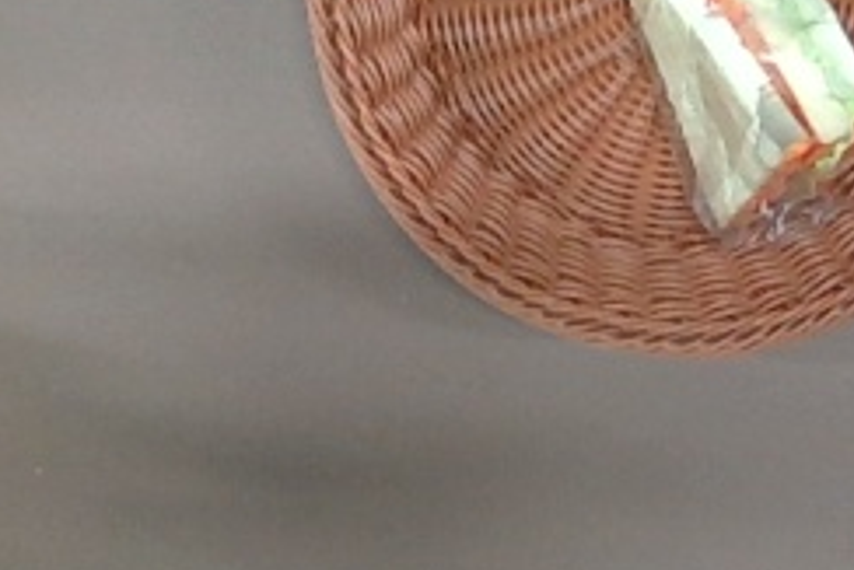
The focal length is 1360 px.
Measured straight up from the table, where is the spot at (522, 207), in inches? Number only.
0.7

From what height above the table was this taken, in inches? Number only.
23.2

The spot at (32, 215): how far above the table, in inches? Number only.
0.0

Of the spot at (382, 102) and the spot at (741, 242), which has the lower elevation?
spot at (741, 242)

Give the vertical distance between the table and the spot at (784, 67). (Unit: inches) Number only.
4.3

